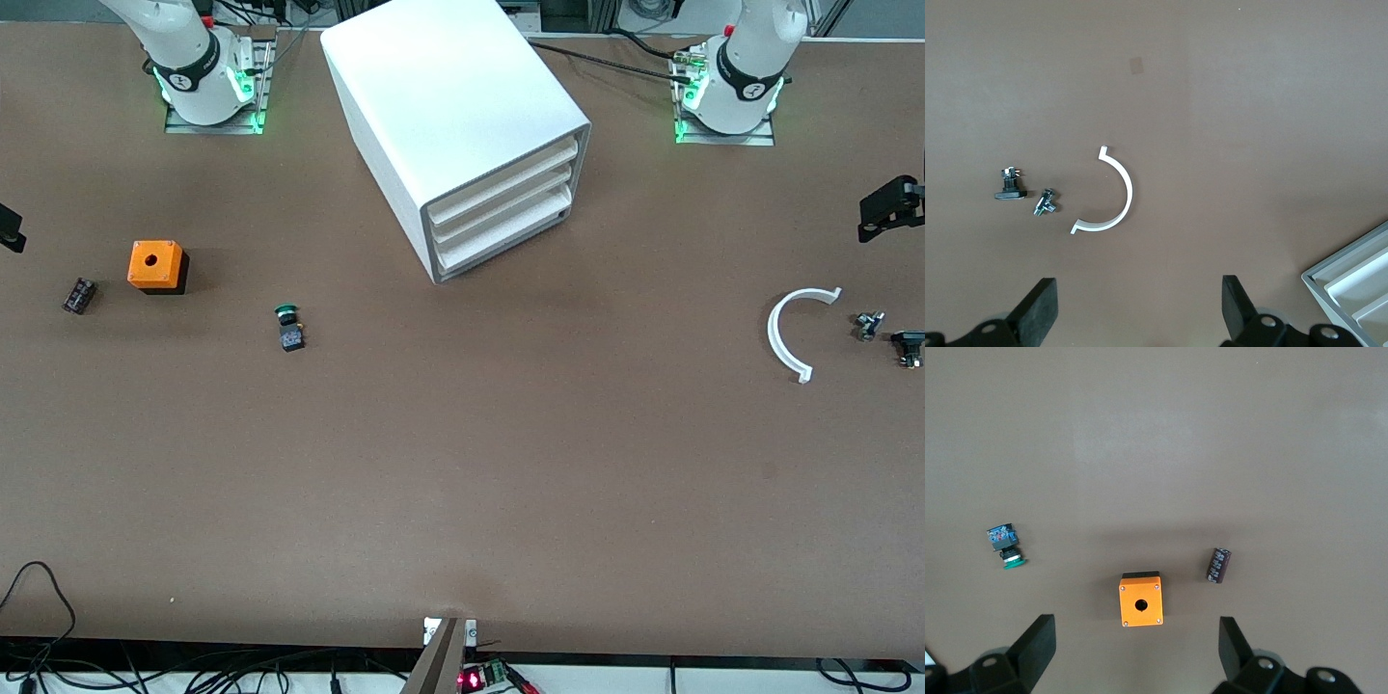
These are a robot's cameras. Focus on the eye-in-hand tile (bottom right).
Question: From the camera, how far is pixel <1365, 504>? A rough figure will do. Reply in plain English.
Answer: Depth: 21 inches.

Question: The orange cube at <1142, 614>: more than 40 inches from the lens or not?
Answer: No

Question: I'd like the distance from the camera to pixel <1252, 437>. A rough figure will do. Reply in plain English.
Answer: The camera is 20 inches from pixel <1252, 437>.

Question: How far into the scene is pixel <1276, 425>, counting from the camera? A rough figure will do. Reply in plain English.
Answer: It's roughly 20 inches from the lens.

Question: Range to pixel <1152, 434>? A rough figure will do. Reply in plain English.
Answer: About 20 inches from the camera.

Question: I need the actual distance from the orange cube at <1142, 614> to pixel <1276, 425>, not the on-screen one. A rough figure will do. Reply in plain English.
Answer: I'd say 16 inches.

